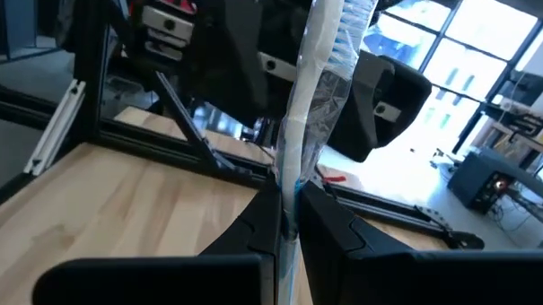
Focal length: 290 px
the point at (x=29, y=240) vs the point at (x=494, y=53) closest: point at (x=29, y=240)
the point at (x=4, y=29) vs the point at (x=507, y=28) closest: point at (x=4, y=29)
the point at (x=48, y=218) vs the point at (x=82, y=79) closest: point at (x=48, y=218)
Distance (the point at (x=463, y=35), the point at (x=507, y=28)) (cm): 52
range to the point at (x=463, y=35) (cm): 397
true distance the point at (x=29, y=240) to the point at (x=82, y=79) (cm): 24
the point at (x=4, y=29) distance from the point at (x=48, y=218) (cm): 303
